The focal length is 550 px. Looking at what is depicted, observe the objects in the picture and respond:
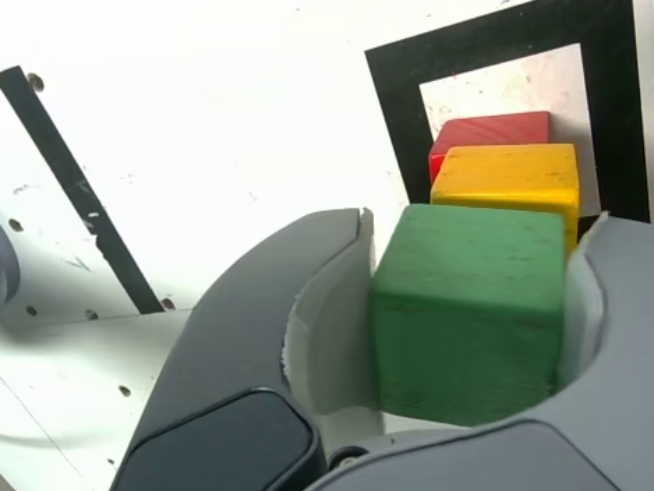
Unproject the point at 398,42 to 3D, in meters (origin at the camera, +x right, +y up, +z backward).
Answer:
(0.028, 0.080, -0.216)

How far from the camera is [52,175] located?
31.3 cm

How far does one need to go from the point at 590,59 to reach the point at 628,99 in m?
0.021

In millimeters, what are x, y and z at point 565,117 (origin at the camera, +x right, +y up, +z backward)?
(93, 50, -207)

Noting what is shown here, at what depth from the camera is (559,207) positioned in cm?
13.9

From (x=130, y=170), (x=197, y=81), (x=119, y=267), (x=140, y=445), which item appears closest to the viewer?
(x=140, y=445)

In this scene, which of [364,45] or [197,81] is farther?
[197,81]

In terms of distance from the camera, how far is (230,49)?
0.791ft

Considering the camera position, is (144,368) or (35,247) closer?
(35,247)

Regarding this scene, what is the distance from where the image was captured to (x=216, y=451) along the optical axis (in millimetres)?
67

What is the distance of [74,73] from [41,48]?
0.74 inches

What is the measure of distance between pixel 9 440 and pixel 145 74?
0.396m

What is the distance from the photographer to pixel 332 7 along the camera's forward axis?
21.8 cm

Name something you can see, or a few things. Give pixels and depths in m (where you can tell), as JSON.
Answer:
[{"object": "yellow cube", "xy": [506, 183], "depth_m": 0.148}, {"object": "green cube", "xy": [469, 311]}]

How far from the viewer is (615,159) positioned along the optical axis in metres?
0.208

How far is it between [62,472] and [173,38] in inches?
16.54

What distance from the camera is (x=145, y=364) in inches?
14.71

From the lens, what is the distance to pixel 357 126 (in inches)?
9.39
